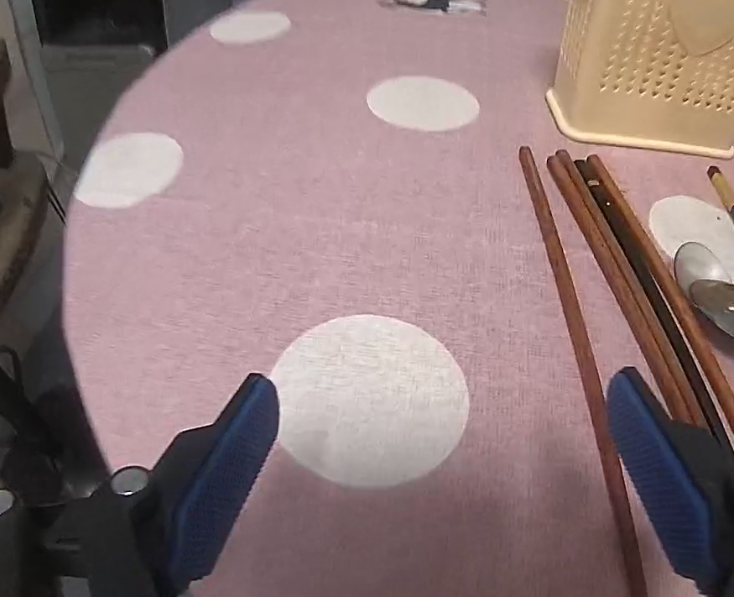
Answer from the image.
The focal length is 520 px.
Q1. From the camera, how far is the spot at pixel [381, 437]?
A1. approximately 17.2 cm

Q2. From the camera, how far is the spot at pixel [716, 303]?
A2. approximately 18.8 cm

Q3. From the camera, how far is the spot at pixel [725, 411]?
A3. approximately 16.6 cm

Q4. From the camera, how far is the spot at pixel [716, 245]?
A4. approximately 22.6 cm

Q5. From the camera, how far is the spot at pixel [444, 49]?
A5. approximately 36.3 cm

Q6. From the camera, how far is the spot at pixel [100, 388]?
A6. approximately 18.2 cm

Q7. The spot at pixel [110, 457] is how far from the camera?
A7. approximately 16.4 cm

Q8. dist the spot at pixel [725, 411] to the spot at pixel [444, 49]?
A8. approximately 32.3 cm

